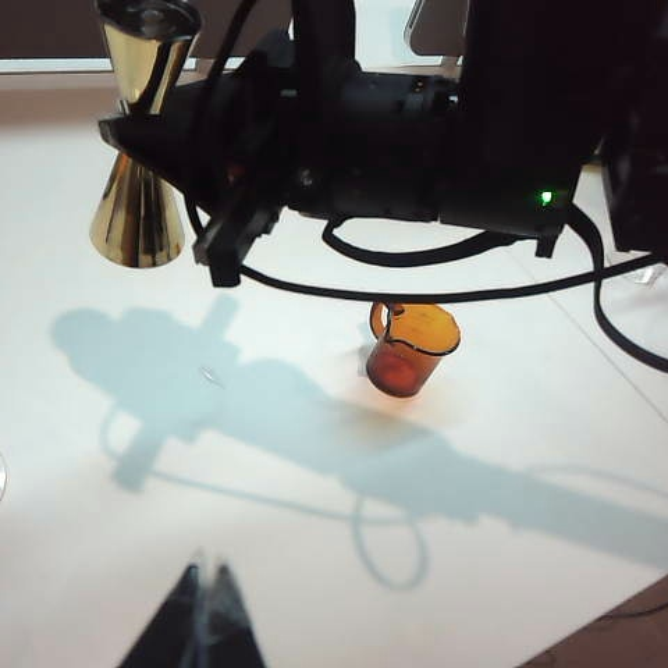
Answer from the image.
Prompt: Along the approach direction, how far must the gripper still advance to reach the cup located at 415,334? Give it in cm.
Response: 36 cm

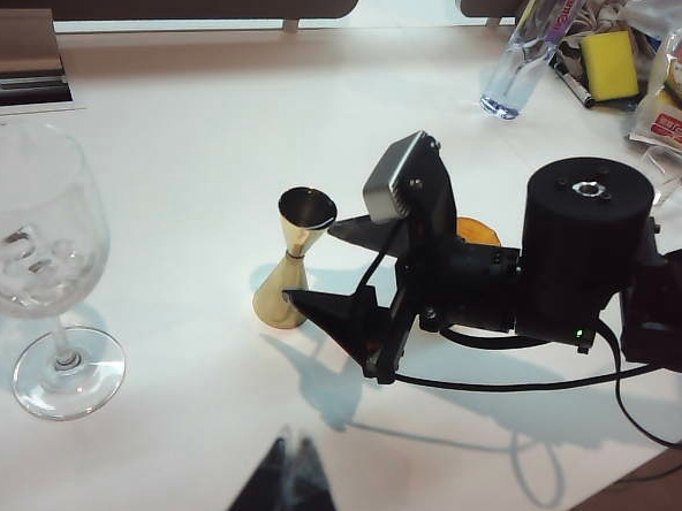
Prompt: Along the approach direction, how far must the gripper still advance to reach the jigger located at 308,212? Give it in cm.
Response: 28 cm

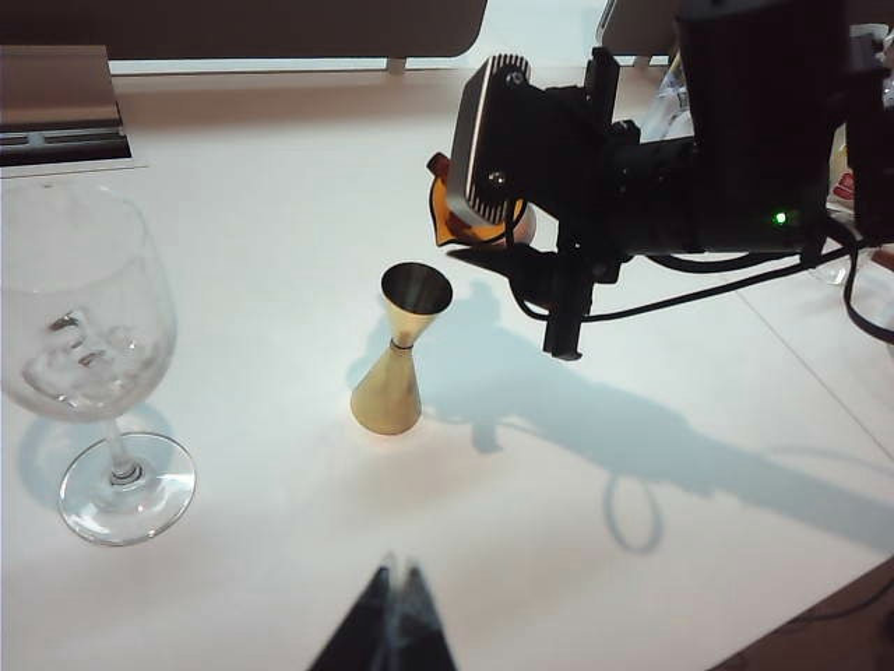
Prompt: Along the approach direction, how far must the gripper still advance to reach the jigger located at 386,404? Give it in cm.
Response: 30 cm

